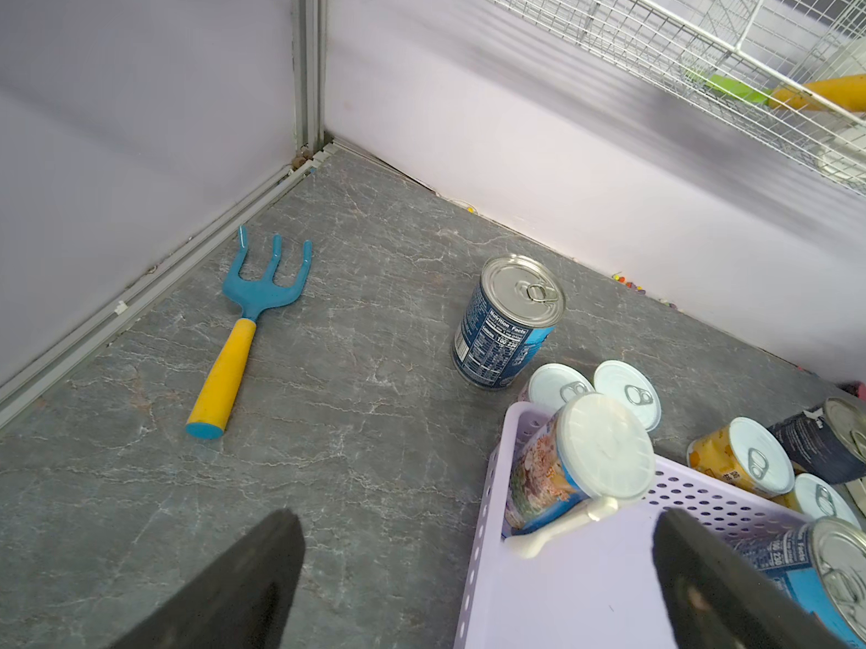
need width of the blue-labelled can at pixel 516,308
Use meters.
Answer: Just about 0.075 m.
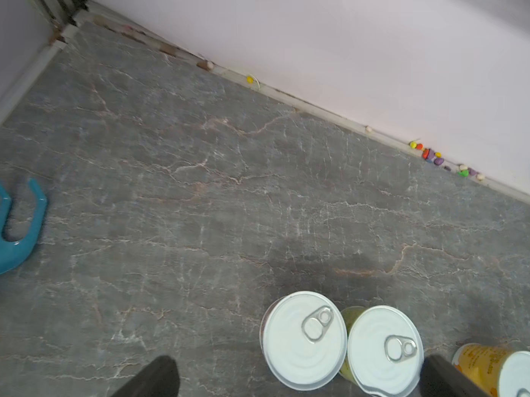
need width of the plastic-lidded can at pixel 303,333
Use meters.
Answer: Just about 0.075 m.
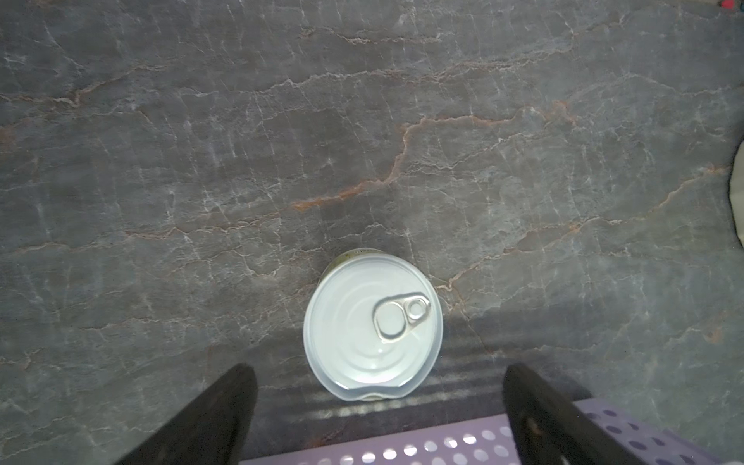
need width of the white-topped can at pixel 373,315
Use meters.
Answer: Just about 0.075 m.
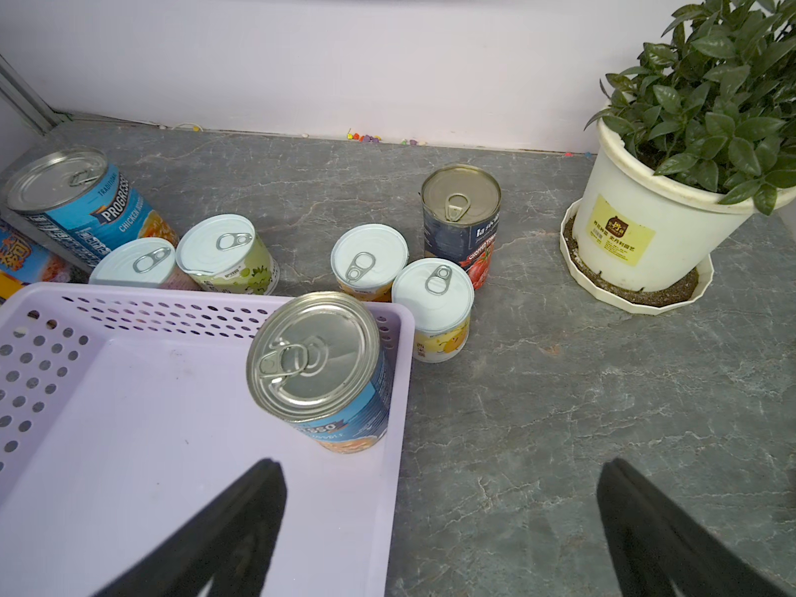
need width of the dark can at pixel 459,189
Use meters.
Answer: Just about 0.067 m.
